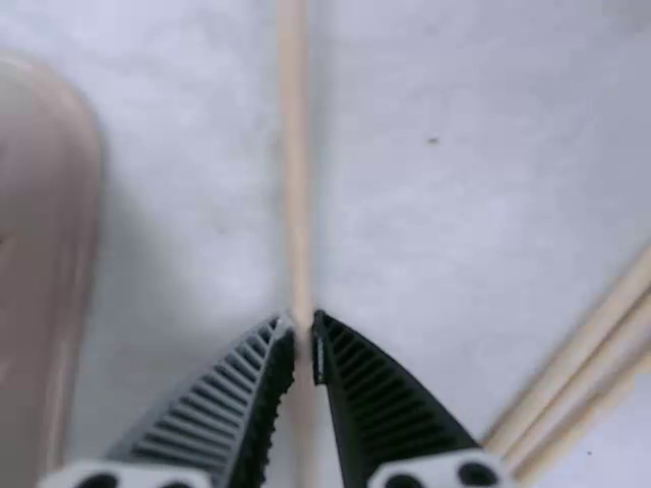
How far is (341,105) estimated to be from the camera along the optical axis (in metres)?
0.113

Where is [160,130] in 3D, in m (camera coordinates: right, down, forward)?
(-0.042, -0.029, 0.116)

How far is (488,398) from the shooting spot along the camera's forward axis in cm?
14.6

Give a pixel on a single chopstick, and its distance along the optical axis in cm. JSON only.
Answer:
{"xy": [296, 153], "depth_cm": 11.7}

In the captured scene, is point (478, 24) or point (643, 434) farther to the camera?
point (643, 434)

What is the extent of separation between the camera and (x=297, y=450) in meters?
0.159

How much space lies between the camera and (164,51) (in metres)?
0.109

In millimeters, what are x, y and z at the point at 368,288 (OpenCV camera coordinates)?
(12, 12, 133)

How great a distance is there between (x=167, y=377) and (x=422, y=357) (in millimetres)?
81

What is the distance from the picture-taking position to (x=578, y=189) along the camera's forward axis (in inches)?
4.66

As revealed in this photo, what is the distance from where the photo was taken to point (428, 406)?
9.4cm

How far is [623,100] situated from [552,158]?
2.0cm

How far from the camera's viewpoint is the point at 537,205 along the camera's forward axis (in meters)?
0.121

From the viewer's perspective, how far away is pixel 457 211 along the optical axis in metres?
0.122

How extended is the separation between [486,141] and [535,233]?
29 mm

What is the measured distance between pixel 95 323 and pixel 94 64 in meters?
0.075
